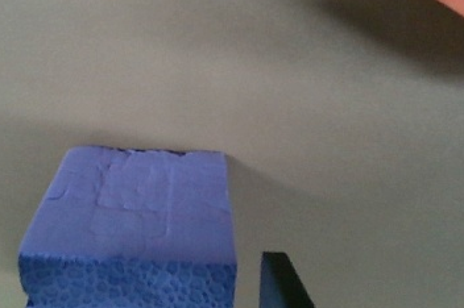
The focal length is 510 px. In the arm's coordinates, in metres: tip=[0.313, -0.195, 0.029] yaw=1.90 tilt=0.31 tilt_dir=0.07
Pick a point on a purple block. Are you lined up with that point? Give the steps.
Purple block: at (125, 292)
Spot straight below the gripper: (125, 281)
Gap right in the picture ≈ 0.004 m
Gap up in the picture ≈ 0.015 m, ignoring height (the point only appears below the landing spot because of the viewpoint)
Picture right, in the arm's axes = (cos(yaw), sin(yaw)) = (cos(1.90), sin(1.90)) = (-0.323, 0.946)
Picture up, in the arm's axes = (-sin(yaw), cos(yaw)) = (-0.946, -0.323)
Move = gap right * picture right + gap up * picture up = 0.004 * (-0.323, 0.946) + 0.015 * (-0.946, -0.323) = (-0.015, -0.001) m
New position = tip + move = (0.313, -0.195) + (-0.015, -0.001) = (0.298, -0.196) m
Length of the move = sqrt((-0.015)^2 + (-0.001)^2) = 0.015 m
Lined up (within 0.02 m)? 0.015 < 0.02, so yes
